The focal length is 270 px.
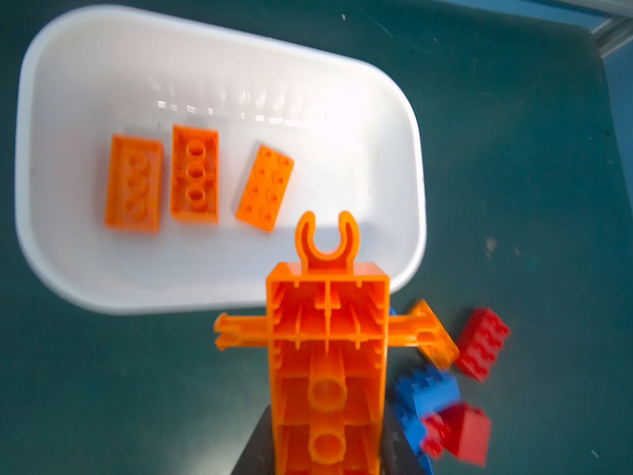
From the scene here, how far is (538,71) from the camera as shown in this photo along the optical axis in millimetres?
368

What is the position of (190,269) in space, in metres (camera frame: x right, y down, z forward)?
(-0.098, 0.024, 0.208)

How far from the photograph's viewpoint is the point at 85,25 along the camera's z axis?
157 millimetres

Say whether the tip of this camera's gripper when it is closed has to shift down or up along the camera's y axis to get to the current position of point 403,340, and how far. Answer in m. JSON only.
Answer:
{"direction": "up", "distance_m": 0.029}

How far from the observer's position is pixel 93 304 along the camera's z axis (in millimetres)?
142

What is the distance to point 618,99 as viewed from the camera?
0.40 meters

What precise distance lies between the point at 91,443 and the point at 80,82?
0.22 m

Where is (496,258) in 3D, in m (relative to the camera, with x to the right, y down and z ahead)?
(0.209, 0.023, 0.302)

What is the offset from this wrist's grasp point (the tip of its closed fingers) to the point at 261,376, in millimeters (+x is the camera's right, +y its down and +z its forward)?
(-47, 49, 123)

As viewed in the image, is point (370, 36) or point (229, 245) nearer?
point (229, 245)

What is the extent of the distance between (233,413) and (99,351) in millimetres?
105

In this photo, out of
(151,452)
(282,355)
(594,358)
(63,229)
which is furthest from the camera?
(594,358)

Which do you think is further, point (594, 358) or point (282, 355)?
point (594, 358)

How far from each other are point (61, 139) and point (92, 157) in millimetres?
27

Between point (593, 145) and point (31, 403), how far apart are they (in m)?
0.66

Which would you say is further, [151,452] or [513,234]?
[513,234]

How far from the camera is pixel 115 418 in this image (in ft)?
0.60

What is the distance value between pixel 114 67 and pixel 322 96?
0.13m

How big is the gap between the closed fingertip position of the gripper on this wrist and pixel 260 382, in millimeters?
141

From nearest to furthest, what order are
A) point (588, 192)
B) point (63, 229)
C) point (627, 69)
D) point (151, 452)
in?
point (63, 229)
point (151, 452)
point (588, 192)
point (627, 69)

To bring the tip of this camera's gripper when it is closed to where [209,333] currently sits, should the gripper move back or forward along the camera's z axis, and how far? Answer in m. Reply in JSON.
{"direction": "forward", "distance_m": 0.117}

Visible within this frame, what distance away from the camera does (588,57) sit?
40.6 cm

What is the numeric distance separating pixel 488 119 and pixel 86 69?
0.38m

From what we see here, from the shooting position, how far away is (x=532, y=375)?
0.962ft

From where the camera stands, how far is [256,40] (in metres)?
0.18

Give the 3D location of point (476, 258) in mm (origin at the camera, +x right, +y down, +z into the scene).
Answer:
(180, 23, 293)

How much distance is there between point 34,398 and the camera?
173mm
